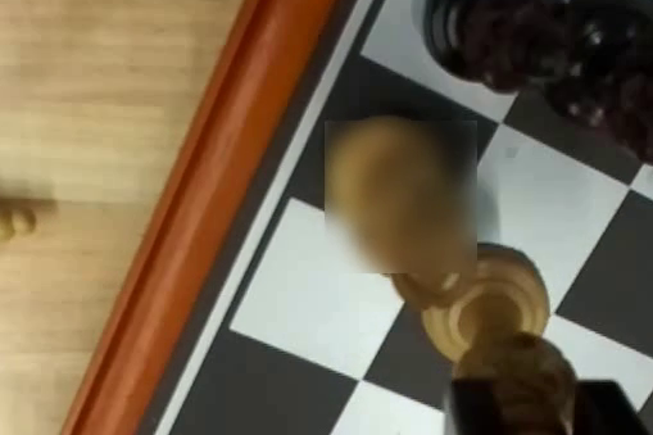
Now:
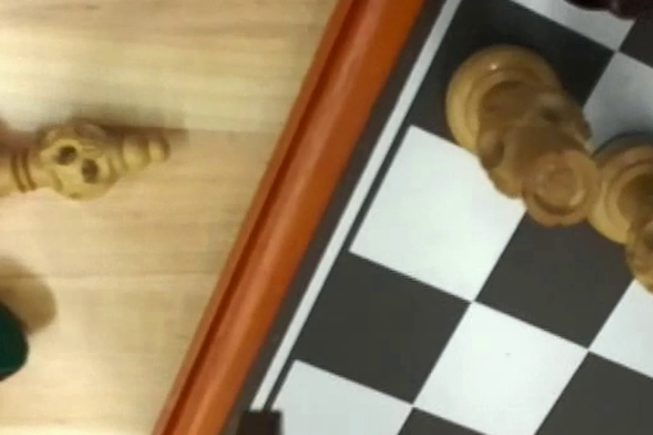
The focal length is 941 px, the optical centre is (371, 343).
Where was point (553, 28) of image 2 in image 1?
[435, 100]
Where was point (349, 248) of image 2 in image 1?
[229, 325]
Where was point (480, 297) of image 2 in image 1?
[368, 375]
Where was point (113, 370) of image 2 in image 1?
out of view
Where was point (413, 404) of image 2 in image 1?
out of view
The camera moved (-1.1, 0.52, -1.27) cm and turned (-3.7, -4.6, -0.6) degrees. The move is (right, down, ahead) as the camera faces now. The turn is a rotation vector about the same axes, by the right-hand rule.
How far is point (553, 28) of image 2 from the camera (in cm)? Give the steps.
Match in image 1: (435, 100)
Lens distortion: small
Corrected for the turn = (435, 100) rotated by (3.7, 4.6, 0.6) degrees = (516, 33)
Shift in x = 516 - 553 = -37 px
Pixels from centre = 516 - 371 = 145 px
Depth = (focal length * move right - pixels from centre * move ahead) / shift = (941 * (-1.1) - 145 * (-1.27)) / (-37) = (-1035.1 - (-184.15)) / (-37) = -850.95 / (-37) = 23.0 cm
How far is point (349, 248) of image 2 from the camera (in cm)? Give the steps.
Match in image 1: (229, 325)
Lens distortion: small
Corrected for the turn = (229, 325) rotated by (3.7, 4.6, 0.6) degrees = (306, 263)
Shift in x = 306 - 349 = -43 px
Pixels from centre = 306 - 371 = -65 px
Depth = (focal length * move right - pixels from centre * move ahead) / shift = (941 * (-1.1) - (-65) * (-1.27)) / (-43) = (-1035.1 - 82.55) / (-43) = -1117.65 / (-43) = 26.0 cm
